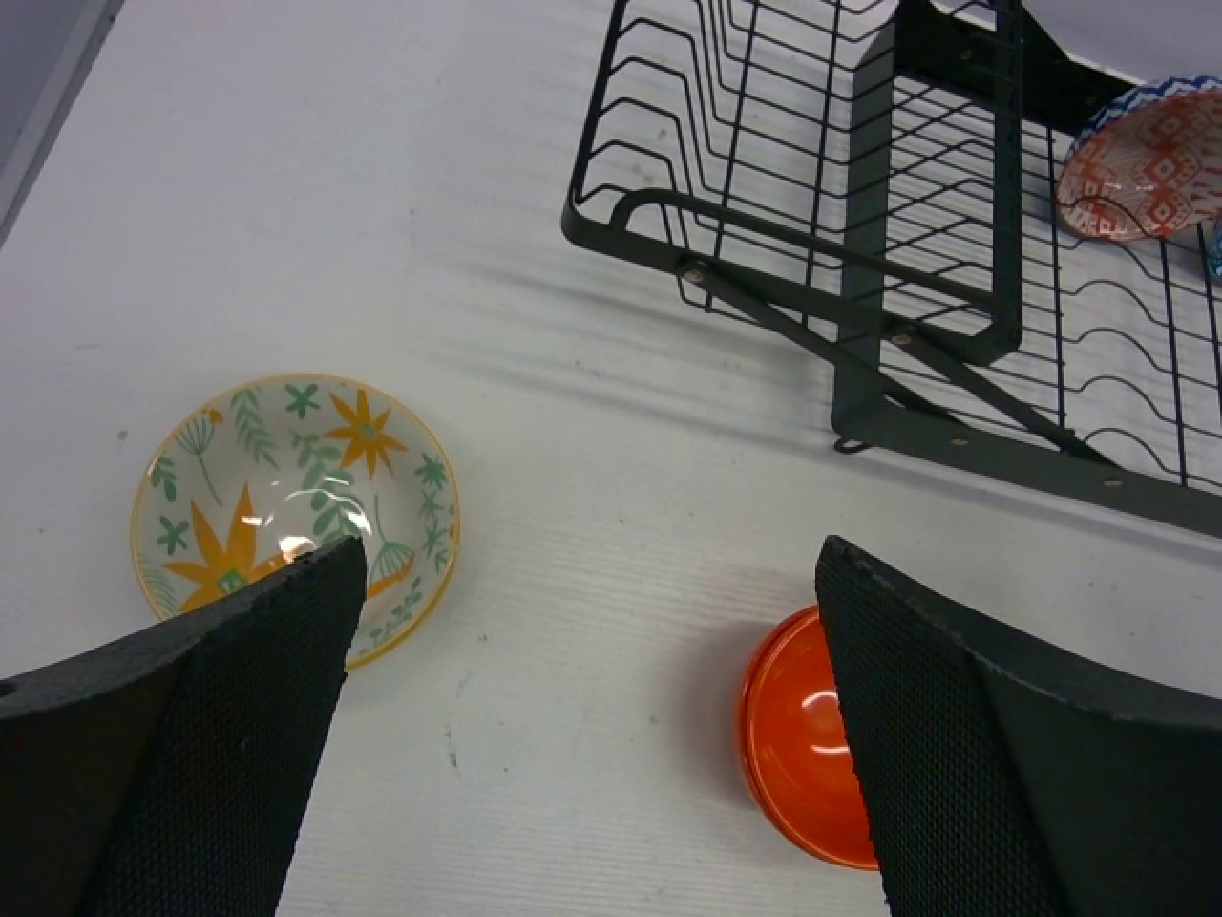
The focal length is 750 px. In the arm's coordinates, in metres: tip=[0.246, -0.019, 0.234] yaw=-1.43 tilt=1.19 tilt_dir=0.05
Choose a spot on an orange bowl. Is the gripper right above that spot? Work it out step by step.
Orange bowl: at (795, 759)
Going straight down, the gripper lands at: (491, 670)
Gap right in the picture ≈ 0.140 m
Gap up in the picture ≈ -0.041 m
Picture right, in the arm's axes = (cos(yaw), sin(yaw)) = (cos(-1.43), sin(-1.43)) = (0.140, -0.990)
Picture up, in the arm's axes = (-sin(yaw), cos(yaw)) = (0.990, 0.140)
Move = gap right × picture right + gap up × picture up = 0.140 × (0.140, -0.990) + (-0.041) × (0.990, 0.140) = (-0.021, -0.144) m
Goal = tip + move = (0.246, -0.019) + (-0.021, -0.144) = (0.225, -0.163) m
Length of the move = √((-0.021)² + (-0.144)²) = 0.146 m
Lined up (within 0.02 m)? 0.146 ≥ 0.02, so no
